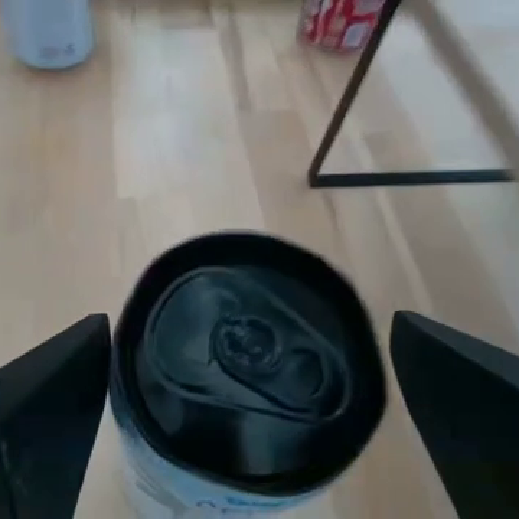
1. Cutting the print down the middle and keeping only the right piece, would you still have most of the tall white can @ x=48, y=23?
no
2. If this photo were mirrored horizontally, would the tall white can @ x=48, y=23 appear to the left or right of the black-topped can @ x=250, y=394?
right
3. If each object's y is its pixel distance from the top edge of the image, which is farther from zero, the black-topped can @ x=250, y=394 or the tall white can @ x=48, y=23?
the black-topped can
4. In the OpenGL convention, where the camera looks down the negative z axis, which object has the more negative z value, the black-topped can @ x=250, y=394 or the tall white can @ x=48, y=23?
the tall white can
5. With a dark bar growing down from the image's top, would the tall white can @ x=48, y=23 stay uncovered longer than the black-topped can @ x=250, y=394?
no
6. Dragging both straight at the camera, does the tall white can @ x=48, y=23 reach it before the black-topped can @ x=250, y=394?
no
